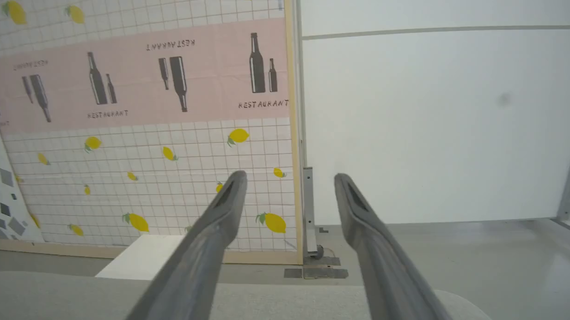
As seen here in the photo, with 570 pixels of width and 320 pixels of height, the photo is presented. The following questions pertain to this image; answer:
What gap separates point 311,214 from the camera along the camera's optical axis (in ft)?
3.500

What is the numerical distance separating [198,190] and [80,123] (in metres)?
0.529

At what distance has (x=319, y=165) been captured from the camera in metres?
1.021

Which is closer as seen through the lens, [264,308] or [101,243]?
[264,308]

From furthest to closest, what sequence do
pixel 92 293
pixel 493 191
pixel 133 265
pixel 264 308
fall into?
pixel 493 191, pixel 133 265, pixel 92 293, pixel 264 308

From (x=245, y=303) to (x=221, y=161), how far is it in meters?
0.553

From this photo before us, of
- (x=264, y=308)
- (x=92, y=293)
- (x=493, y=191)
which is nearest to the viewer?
(x=264, y=308)

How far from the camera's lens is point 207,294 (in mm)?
65

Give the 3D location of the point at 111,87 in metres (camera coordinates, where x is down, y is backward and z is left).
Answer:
(-0.263, -0.807, 0.632)

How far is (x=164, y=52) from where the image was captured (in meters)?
0.760

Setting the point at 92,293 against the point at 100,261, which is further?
the point at 100,261

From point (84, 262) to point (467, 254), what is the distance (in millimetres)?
1720

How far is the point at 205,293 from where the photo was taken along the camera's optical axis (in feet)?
0.207

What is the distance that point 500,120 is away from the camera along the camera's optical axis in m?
0.900

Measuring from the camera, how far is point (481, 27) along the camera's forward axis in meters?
0.813

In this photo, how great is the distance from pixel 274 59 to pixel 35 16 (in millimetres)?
889

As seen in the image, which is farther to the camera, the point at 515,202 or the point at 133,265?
the point at 515,202

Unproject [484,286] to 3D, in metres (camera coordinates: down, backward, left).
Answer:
(0.454, -0.799, -0.715)

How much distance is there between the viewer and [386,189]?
40.42 inches

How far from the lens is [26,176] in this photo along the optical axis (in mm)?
959

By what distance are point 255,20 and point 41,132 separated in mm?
981

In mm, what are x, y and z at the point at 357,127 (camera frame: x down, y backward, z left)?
(-136, -960, -303)

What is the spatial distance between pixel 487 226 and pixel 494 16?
890 mm
